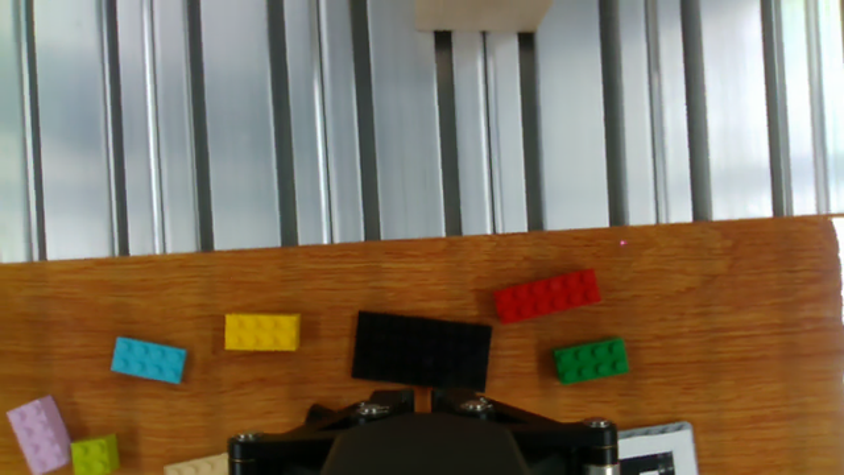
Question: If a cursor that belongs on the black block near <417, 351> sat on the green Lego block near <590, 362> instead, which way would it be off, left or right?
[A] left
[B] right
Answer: B

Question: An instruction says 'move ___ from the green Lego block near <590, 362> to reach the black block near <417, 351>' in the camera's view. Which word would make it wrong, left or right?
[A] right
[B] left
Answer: A

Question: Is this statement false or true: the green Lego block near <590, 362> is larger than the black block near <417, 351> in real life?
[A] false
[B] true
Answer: A

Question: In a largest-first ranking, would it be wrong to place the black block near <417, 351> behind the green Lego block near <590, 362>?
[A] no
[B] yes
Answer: B

